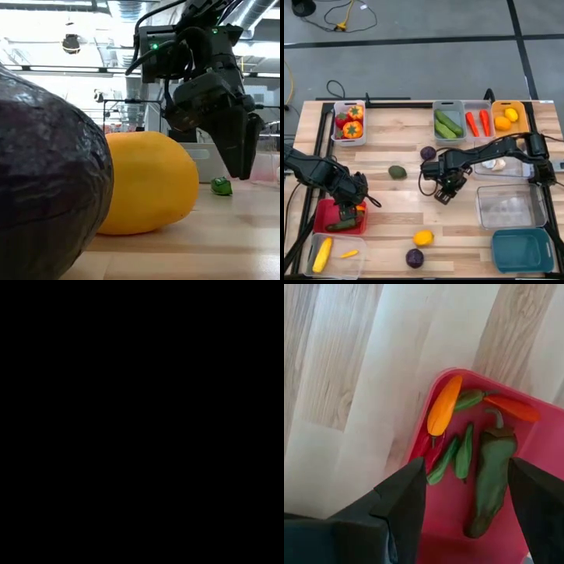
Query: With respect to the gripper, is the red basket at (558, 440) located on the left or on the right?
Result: right
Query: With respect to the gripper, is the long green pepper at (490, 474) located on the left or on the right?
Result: right
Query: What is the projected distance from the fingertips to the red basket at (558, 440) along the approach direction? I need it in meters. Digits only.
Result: 0.098
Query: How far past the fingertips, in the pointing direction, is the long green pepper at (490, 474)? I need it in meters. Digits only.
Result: 0.096
